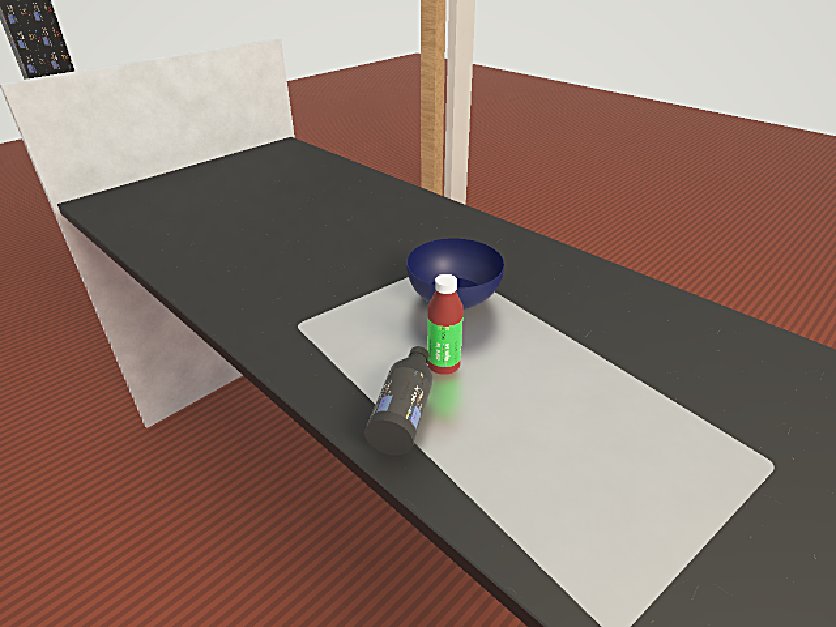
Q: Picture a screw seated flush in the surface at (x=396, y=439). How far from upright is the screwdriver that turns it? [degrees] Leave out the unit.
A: 90
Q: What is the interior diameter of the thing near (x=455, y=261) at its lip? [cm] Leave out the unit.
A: 16.8
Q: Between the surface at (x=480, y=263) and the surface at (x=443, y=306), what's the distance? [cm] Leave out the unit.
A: 28.7
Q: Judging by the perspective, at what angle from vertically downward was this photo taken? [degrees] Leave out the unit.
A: 54
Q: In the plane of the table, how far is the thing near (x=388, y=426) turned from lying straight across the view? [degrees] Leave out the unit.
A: 76
